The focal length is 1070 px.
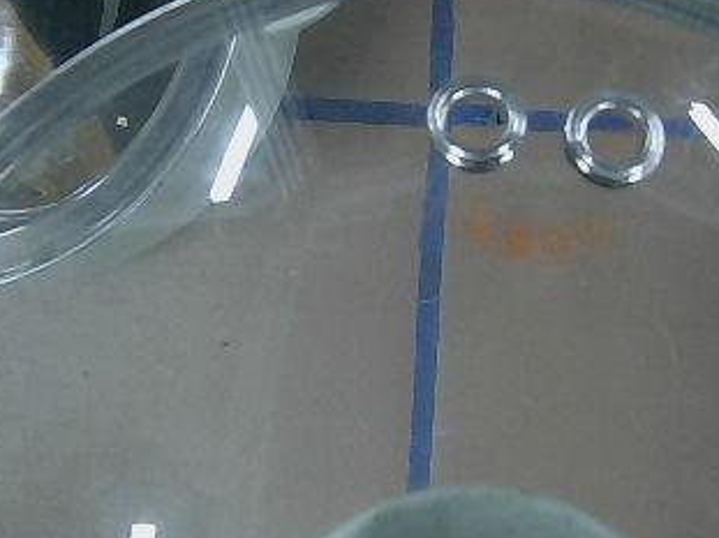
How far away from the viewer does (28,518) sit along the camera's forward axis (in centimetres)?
50.7

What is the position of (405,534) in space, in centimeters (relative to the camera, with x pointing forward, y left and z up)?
(15.4, -0.7, -3.9)

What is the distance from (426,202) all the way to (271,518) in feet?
0.546

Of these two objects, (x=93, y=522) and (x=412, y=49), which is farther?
(x=93, y=522)

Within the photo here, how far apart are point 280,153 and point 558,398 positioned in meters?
0.168

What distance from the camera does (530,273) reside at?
18.90 inches

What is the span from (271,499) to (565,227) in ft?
0.612

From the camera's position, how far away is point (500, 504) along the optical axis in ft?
0.509

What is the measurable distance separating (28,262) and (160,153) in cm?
6.1

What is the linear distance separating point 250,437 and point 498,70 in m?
0.202

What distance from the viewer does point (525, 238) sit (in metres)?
0.478

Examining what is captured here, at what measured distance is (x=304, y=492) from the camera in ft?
1.642

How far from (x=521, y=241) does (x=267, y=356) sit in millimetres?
128

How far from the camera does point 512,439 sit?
0.490 m

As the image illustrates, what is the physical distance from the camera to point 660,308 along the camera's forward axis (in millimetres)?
475

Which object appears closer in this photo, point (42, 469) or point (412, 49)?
point (412, 49)

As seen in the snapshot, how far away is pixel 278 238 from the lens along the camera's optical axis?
0.486 meters

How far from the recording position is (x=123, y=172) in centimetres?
35.9

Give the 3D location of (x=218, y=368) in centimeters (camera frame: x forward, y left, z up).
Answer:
(49.5, 6.5, -4.6)

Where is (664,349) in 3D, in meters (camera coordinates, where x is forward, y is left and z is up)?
(0.478, -0.138, -0.037)
